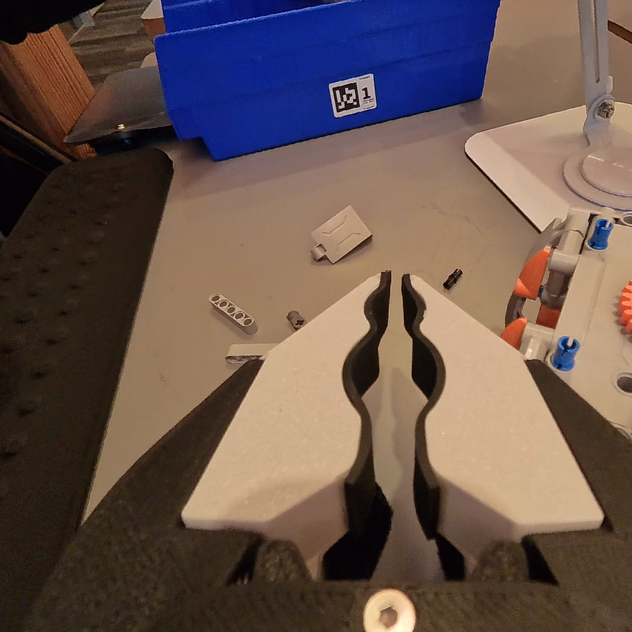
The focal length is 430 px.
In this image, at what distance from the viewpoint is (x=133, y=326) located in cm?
29.2

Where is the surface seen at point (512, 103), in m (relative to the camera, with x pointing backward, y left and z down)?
(-0.393, -0.192, -0.207)

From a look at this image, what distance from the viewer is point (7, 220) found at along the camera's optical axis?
42.7 cm

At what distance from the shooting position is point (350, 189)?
1.140ft

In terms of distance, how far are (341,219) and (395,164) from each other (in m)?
0.105

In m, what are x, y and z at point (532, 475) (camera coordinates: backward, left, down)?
(-0.065, -0.035, 0.026)

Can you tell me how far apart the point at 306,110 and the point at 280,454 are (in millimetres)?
372

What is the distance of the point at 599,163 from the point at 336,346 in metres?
0.304

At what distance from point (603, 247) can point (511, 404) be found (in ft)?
0.239

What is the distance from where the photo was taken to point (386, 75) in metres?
0.374

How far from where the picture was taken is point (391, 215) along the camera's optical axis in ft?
1.030

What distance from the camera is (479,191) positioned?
12.29 inches

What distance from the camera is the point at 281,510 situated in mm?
66

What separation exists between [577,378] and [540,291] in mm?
48

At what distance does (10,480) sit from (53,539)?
3.4 cm

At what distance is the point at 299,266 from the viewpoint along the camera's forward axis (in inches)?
11.73

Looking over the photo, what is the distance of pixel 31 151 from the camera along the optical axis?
0.516 m

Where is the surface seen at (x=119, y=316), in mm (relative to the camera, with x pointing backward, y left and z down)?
(-286, 112, -1)
